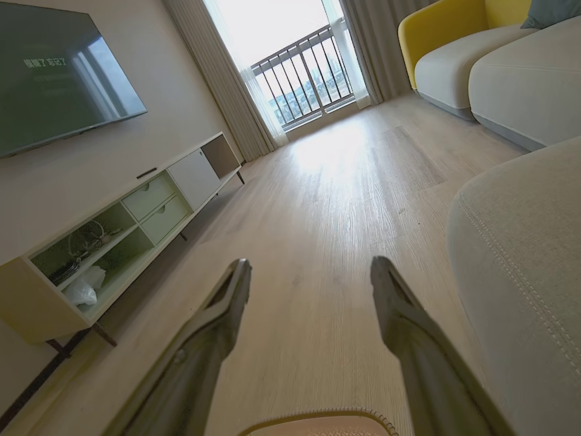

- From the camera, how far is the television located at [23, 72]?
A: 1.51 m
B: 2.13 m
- A
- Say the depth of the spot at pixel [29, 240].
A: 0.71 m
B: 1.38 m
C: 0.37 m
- B
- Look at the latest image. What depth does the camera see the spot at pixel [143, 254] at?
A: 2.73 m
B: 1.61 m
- B
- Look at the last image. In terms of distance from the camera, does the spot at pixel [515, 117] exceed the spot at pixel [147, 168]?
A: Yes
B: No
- B
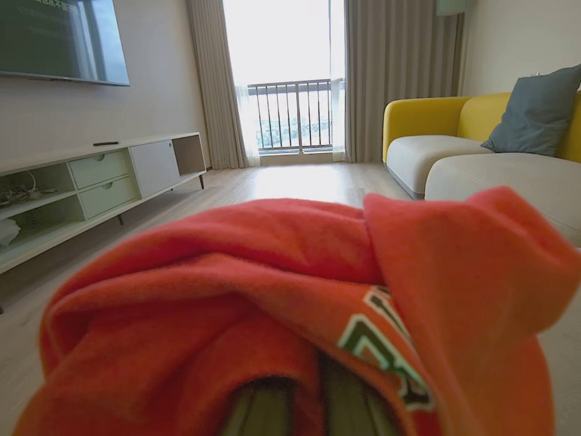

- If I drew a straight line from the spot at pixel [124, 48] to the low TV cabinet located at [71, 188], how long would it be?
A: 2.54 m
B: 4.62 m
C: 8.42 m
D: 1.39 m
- D
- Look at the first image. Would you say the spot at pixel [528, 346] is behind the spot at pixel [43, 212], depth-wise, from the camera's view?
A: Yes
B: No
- B
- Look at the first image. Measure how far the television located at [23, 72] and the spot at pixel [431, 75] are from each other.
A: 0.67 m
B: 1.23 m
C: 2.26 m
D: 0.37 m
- C
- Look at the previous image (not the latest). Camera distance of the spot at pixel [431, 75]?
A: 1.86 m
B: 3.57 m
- A
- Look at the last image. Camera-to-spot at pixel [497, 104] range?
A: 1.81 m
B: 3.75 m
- A
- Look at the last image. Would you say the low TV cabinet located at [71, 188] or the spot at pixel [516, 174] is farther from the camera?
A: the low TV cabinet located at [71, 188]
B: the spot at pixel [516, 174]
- A
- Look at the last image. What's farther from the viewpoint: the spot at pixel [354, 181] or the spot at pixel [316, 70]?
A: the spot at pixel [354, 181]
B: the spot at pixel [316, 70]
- B
